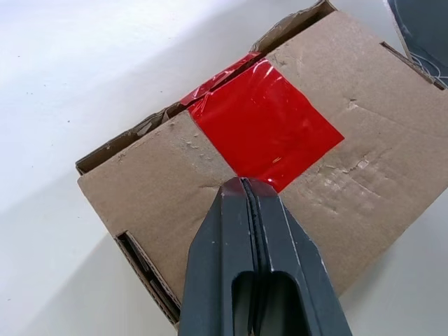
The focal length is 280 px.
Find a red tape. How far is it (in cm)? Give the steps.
Position in the image: (266, 123)
Edges: (229, 82), (303, 171)
Apparent span = √((303 − 229)² + (171 − 82)²) = 116 px
Actual span ≈ 5.1 cm
Distance = focal length × actual span ÷ apparent span = 280 × 5.1 ÷ 116 = 12.3 cm
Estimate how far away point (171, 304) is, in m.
0.095
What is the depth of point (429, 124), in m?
0.118
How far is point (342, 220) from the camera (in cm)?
10.4
